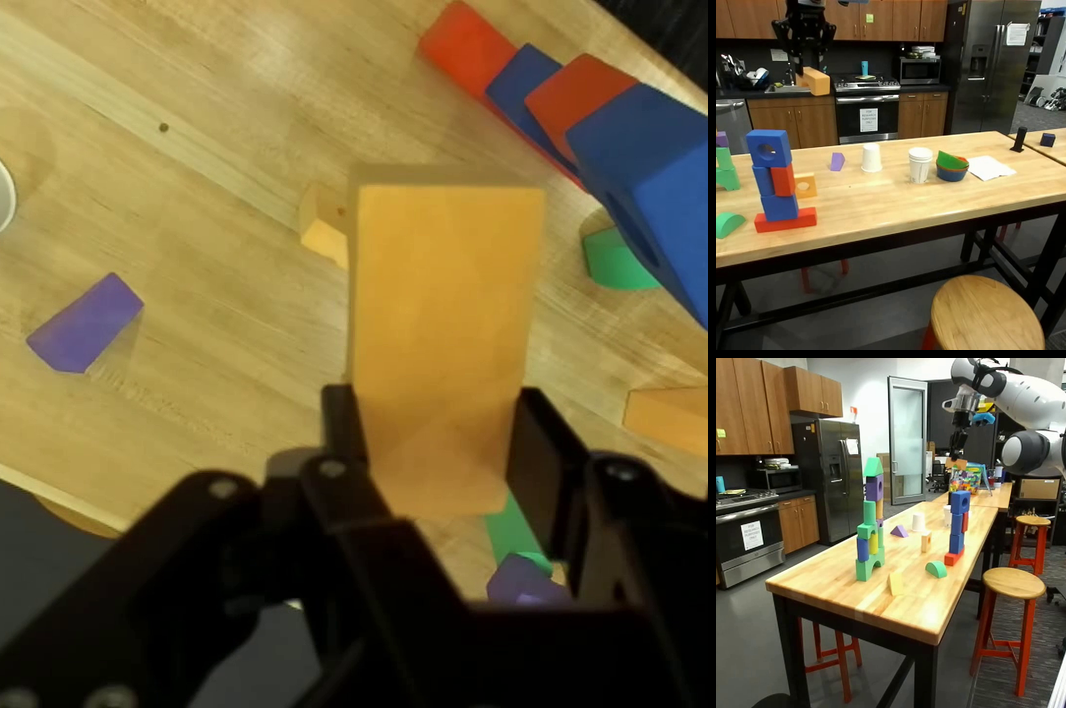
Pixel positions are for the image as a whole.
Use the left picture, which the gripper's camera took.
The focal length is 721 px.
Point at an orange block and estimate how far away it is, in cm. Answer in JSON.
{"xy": [448, 335], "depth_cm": 15.8}
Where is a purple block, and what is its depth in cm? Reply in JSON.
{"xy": [85, 324], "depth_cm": 56.3}
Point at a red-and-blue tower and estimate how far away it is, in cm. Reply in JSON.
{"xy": [658, 167], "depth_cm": 24.8}
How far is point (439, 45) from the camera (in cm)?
44.5
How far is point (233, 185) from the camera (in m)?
0.53
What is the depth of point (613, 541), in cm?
10.4
